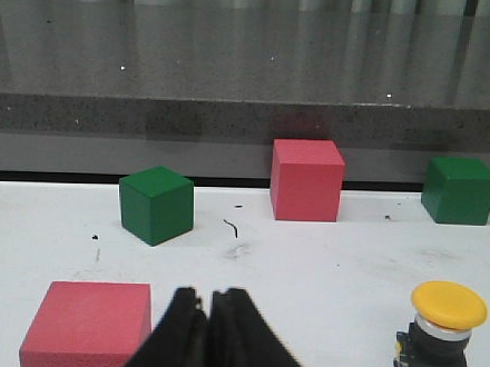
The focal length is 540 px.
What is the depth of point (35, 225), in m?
0.501
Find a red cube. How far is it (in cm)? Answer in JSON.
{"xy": [309, 166], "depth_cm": 49.6}
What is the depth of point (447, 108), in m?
0.544
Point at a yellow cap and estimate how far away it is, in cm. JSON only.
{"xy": [447, 305], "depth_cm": 29.2}
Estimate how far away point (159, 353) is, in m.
0.086
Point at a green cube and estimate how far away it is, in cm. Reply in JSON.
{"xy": [155, 195], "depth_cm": 45.7}
